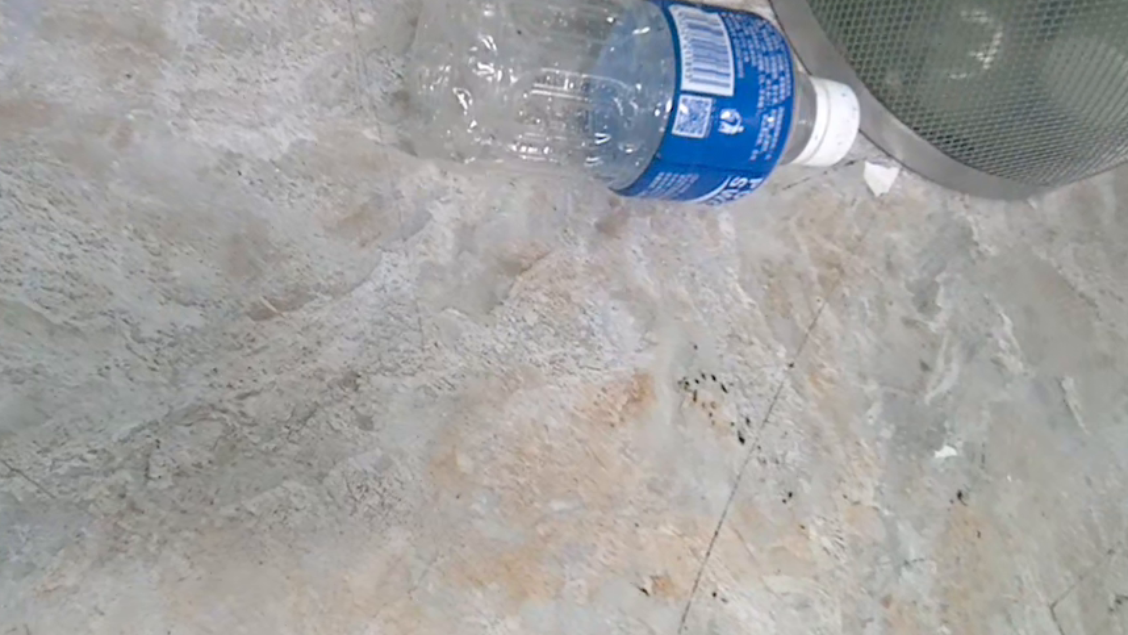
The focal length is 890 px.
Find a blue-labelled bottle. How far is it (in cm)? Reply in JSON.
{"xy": [640, 92], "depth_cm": 28.5}
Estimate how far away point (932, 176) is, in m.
0.389
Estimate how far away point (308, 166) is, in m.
0.298
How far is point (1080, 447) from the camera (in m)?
0.374
